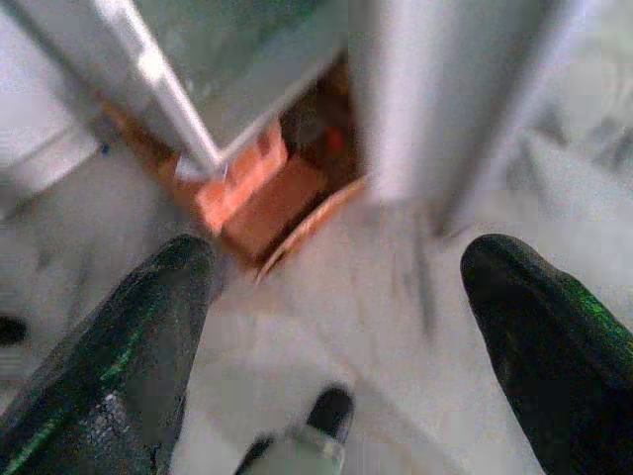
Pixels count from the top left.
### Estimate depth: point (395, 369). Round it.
0.68 meters

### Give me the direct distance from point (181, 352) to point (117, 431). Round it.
0.02 meters

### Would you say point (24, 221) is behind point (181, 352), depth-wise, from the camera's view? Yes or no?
yes

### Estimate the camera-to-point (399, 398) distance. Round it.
0.66 meters

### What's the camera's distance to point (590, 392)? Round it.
0.06 meters

